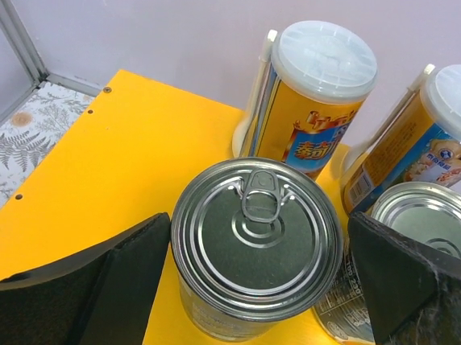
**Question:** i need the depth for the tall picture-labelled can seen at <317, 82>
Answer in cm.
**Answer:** approx. 17.3 cm

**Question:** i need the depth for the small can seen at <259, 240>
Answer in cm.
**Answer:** approx. 15.7 cm

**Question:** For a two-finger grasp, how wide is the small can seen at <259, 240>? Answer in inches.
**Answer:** approx. 3.4 in

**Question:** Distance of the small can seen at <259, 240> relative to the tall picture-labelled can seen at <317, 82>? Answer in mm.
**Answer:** approx. 91 mm

